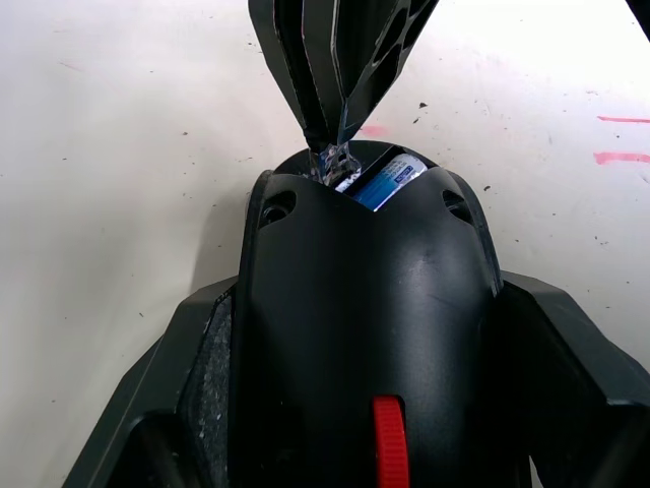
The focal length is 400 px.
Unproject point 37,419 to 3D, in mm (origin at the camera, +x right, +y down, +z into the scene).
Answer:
(-63, 37, 86)

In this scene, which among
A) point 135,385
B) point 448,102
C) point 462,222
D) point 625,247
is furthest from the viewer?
point 448,102

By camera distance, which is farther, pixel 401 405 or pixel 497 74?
pixel 497 74

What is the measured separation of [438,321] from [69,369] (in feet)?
0.275

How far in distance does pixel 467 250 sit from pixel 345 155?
38mm

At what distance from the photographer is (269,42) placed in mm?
73

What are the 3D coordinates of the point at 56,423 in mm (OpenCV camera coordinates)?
(-59, 38, 86)

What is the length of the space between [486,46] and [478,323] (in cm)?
14.4

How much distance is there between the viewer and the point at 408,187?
9.7 cm

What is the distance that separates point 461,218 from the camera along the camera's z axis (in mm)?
94

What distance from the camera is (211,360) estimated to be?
0.220 feet

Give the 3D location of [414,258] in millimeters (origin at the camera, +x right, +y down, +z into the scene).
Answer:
(18, 3, 85)

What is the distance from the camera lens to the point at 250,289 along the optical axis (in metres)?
0.081

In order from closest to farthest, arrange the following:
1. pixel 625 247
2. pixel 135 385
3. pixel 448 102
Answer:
1. pixel 135 385
2. pixel 625 247
3. pixel 448 102

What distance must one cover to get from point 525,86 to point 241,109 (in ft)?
0.371

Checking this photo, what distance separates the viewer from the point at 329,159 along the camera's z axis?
0.098 m

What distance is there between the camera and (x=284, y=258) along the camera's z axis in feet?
0.277

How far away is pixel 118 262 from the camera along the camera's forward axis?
0.354 ft

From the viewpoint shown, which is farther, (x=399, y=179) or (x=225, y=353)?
(x=399, y=179)

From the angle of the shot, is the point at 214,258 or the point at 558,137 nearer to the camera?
the point at 214,258

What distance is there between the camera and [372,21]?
66 mm
